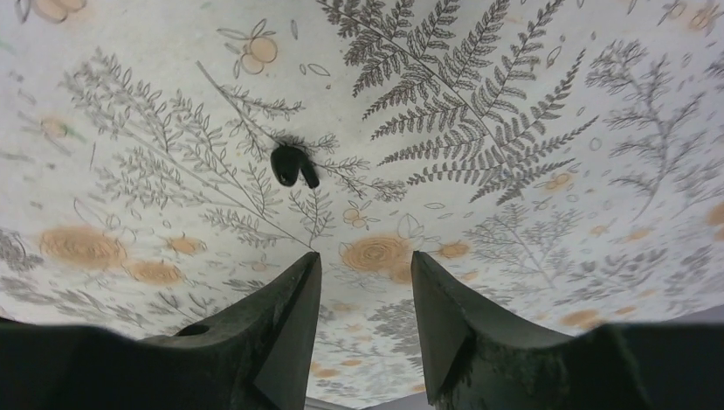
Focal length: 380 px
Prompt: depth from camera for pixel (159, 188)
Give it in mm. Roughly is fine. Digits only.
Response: 187

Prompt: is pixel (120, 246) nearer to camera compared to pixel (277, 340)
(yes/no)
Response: no

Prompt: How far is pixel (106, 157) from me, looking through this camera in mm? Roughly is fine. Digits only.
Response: 169

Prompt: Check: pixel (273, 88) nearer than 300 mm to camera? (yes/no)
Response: yes

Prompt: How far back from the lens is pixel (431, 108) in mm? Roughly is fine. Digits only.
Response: 171

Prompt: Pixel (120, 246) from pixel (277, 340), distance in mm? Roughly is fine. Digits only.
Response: 183

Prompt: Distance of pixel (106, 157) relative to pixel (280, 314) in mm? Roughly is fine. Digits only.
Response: 137

